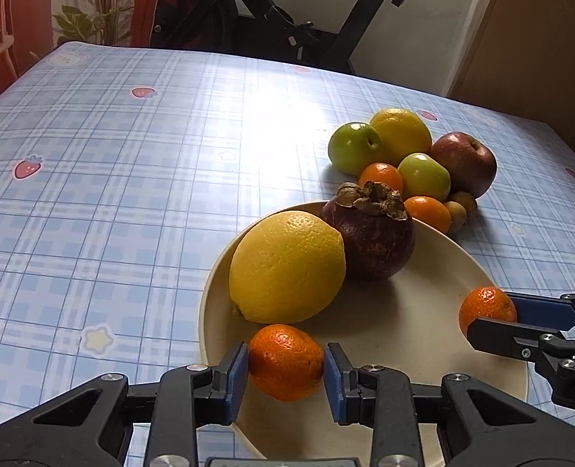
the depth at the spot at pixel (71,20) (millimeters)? 737 millimeters.
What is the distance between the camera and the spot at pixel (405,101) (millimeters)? 499 millimeters.
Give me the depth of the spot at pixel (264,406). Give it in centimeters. 17.0 centimeters.
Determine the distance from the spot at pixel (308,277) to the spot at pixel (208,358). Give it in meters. 0.061 meters.
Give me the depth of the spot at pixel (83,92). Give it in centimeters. 37.1 centimeters.
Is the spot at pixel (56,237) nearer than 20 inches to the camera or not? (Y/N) Y.
